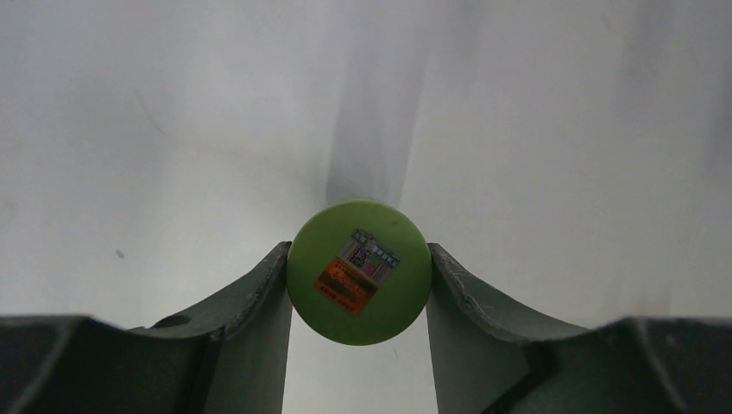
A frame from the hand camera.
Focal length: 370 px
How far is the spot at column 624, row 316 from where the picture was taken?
Approx. 10.4 in.
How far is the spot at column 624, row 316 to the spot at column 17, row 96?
Approx. 16.9 in.
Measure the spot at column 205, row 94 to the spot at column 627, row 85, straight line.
Approx. 11.3 in.
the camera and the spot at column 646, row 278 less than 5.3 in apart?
No.
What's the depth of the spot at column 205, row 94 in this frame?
Approx. 9.3 in.
